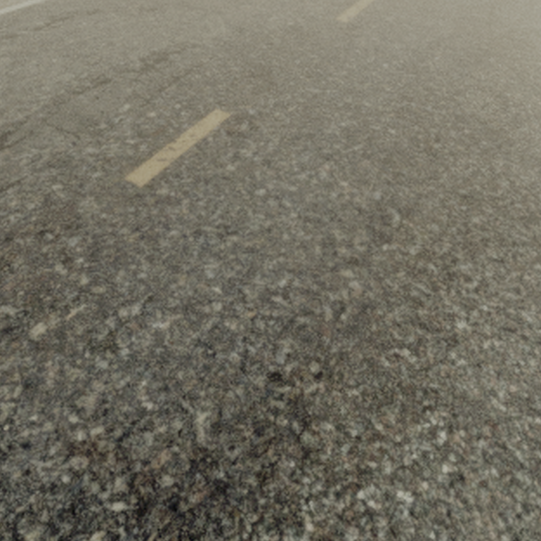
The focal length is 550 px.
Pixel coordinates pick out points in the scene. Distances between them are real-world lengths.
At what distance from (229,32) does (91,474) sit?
581cm

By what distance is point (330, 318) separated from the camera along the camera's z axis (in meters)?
3.77

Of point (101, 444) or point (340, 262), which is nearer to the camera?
point (101, 444)

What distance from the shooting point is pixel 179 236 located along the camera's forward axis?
3.99 metres

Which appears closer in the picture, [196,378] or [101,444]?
[101,444]

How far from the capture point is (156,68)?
582cm

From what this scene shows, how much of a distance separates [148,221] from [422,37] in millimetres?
5694

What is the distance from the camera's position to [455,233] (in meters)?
4.71

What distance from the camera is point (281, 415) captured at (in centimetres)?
321

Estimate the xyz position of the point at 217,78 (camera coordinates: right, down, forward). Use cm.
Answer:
(-59, -212, 585)

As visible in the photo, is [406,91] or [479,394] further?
[406,91]

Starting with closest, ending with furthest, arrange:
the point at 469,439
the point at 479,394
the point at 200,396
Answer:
the point at 200,396 → the point at 469,439 → the point at 479,394

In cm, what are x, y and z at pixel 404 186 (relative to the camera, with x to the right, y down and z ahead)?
(117, -78, 504)

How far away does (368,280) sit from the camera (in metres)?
4.10

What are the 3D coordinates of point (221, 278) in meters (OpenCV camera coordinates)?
(-0.35, 0.04, 3.80)

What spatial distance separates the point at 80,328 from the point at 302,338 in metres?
1.36

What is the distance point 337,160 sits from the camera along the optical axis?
201 inches

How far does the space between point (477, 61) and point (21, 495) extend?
7.39 metres

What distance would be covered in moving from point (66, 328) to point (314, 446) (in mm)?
1548

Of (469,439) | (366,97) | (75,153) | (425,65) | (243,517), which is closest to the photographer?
(243,517)

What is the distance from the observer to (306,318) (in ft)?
12.2

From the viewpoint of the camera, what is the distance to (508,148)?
19.5ft

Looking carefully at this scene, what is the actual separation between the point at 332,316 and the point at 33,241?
208 centimetres
